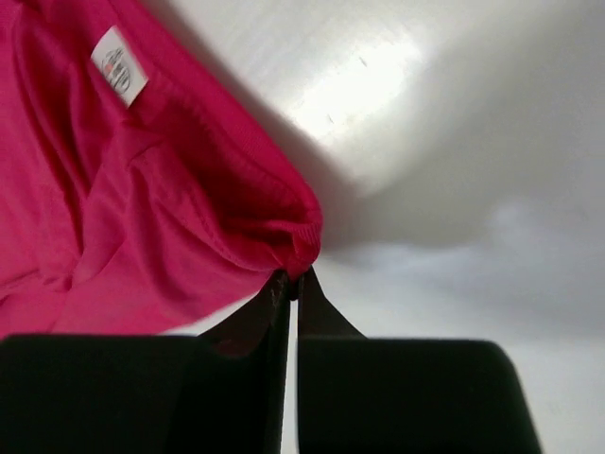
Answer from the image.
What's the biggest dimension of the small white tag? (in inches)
about 1.1 inches
